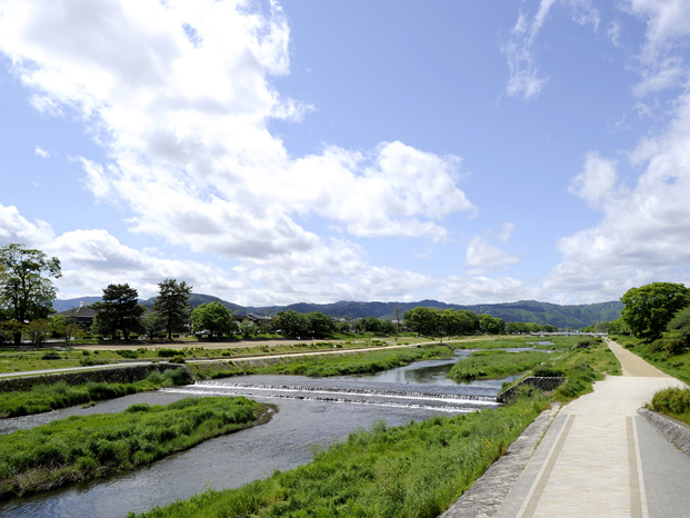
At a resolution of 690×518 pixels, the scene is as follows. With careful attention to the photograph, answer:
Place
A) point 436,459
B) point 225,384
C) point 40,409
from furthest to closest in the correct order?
1. point 225,384
2. point 40,409
3. point 436,459

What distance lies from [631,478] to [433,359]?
2766 inches

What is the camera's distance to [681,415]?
687 inches

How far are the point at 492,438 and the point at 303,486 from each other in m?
8.62

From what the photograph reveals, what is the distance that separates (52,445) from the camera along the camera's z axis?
64.3 feet

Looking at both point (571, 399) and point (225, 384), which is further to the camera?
point (225, 384)

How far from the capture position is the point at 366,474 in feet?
50.9

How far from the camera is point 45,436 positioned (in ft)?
70.0

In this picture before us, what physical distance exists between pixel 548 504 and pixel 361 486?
6.48 m

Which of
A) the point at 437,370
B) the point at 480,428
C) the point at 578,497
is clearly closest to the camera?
the point at 578,497

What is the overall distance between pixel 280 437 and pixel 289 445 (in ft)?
6.61

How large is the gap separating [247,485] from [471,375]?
135ft

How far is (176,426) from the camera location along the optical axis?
24.7 meters

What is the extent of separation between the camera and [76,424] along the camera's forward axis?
25.0 meters

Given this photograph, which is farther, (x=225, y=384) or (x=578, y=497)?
(x=225, y=384)

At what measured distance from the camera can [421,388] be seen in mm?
42012

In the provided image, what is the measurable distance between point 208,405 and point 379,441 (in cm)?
1550

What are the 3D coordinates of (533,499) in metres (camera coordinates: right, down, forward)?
(4.81, 6.14, 10.20)

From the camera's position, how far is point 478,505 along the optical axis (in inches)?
403

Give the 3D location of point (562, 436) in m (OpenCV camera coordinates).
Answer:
(9.08, 7.41, 16.70)

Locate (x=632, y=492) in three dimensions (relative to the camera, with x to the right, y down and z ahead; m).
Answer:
(7.57, 6.17, 10.54)

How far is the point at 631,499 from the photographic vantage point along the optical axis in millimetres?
10130

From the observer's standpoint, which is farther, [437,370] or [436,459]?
[437,370]
